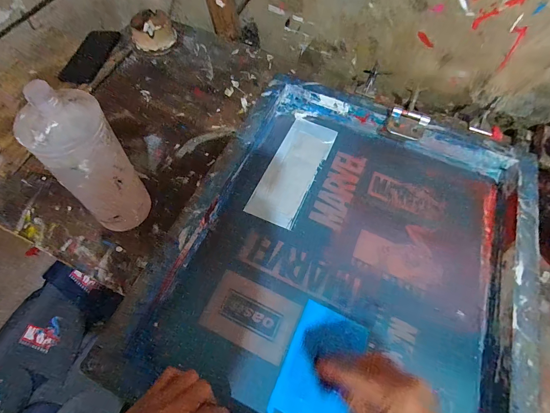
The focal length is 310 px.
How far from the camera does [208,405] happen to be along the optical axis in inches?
11.60

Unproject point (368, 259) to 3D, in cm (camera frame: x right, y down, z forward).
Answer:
(13.3, 7.7, 46.1)

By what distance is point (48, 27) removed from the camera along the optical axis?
2.120 feet

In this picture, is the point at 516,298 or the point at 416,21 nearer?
the point at 516,298

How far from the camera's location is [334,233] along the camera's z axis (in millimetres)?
472

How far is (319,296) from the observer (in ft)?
1.390

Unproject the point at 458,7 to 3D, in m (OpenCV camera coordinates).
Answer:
(0.290, -0.319, 0.516)

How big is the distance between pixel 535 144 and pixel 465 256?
0.916 feet

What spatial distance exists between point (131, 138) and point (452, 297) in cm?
56.1

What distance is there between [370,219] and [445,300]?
0.145 meters

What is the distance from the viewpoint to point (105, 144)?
315 millimetres

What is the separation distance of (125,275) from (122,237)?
0.058 meters

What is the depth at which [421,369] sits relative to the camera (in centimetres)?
39.5

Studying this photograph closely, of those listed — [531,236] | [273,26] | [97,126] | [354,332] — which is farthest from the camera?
[273,26]

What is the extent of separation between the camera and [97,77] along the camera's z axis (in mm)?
577

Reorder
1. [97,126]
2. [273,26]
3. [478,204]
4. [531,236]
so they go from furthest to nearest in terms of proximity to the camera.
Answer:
1. [273,26]
2. [478,204]
3. [531,236]
4. [97,126]

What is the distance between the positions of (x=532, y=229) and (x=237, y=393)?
457 mm

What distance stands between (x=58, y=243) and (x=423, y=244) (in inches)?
21.61

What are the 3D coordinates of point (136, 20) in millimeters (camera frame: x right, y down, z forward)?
(-297, -395, 621)

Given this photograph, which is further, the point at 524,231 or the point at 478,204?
the point at 478,204

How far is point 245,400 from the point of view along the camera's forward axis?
1.150 ft

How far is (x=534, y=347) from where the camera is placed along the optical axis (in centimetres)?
38.3

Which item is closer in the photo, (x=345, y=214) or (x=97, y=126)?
(x=97, y=126)
